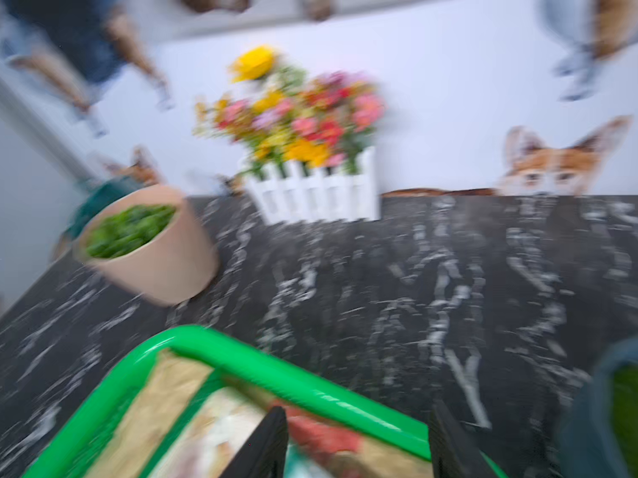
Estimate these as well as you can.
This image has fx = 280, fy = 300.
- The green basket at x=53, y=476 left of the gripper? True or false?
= True
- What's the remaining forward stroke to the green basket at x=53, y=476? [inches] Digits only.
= 3
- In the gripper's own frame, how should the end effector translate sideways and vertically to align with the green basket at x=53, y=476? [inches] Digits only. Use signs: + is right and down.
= [-10, 7]
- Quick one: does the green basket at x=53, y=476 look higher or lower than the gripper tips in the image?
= Lower
